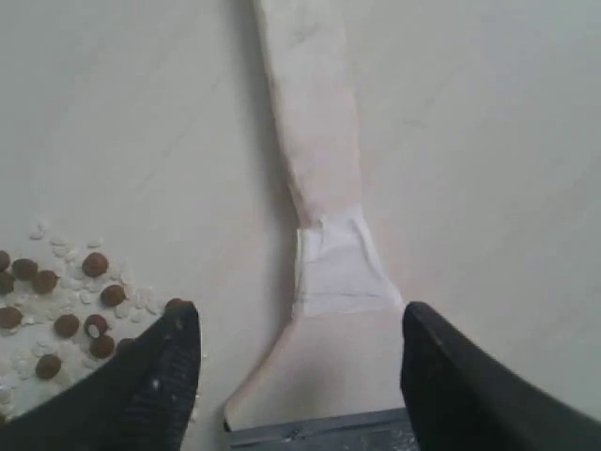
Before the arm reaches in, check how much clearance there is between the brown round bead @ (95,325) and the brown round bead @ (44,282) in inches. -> 0.6
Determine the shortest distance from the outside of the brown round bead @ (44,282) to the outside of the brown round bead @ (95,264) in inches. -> 0.4
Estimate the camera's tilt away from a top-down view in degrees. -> 9
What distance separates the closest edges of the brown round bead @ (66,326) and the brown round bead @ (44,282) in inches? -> 0.4
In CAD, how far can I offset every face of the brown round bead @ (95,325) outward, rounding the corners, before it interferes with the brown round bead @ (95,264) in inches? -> 0.6
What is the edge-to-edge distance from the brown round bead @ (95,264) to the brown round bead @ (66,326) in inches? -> 0.6
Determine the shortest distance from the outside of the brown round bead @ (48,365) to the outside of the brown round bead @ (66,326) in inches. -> 0.4
